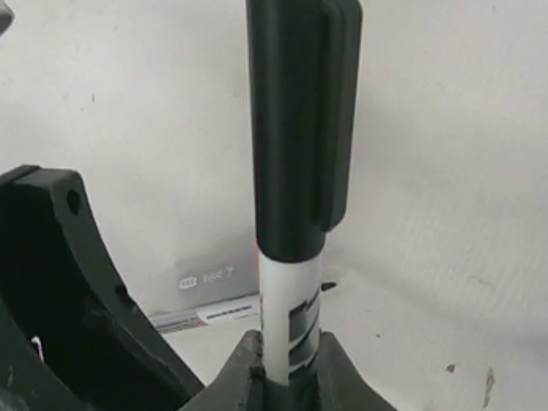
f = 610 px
depth from camera for the spot at (98, 238)
In centimeters, please.
19.1 centimetres
How far does the spot at (413, 314) lie from the point of view of this shot in centimeters?
24.8 centimetres
Could you estimate how far the spot at (299, 309) is from the camera in centimeters?
10.5 centimetres
